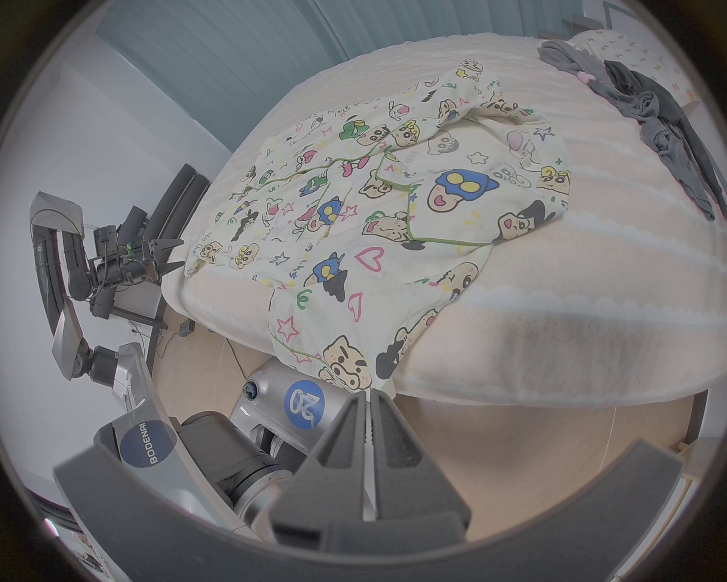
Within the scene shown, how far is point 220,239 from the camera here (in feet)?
1.09

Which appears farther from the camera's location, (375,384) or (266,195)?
(266,195)

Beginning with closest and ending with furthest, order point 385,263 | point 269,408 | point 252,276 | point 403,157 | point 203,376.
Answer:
point 385,263, point 403,157, point 252,276, point 269,408, point 203,376

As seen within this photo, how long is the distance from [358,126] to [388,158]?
0.508ft

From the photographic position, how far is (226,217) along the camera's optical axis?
363mm

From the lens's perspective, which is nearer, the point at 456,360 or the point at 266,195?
the point at 456,360

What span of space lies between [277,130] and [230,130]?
1856 mm

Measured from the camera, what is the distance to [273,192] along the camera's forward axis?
30.5cm

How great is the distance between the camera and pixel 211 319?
0.958ft

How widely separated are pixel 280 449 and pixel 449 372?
475mm

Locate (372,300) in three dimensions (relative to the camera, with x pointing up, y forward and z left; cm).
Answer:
(-0.7, 15.1, -0.7)

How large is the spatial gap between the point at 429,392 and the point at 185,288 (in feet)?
1.75

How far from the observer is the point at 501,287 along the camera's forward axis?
0.13 metres

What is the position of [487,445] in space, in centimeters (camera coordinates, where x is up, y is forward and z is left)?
(-37.6, 35.0, -30.3)

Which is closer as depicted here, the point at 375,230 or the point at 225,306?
the point at 375,230

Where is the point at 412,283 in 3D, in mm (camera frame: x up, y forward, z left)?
(6, 146, -38)

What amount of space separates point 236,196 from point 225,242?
0.16 metres

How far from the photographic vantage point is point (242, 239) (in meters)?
0.29

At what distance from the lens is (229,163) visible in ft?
2.05

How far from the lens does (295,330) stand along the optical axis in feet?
0.61

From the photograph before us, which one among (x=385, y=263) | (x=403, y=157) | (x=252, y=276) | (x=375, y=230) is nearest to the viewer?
(x=385, y=263)

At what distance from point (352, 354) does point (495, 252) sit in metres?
0.14

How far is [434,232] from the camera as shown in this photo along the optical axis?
15.0 cm
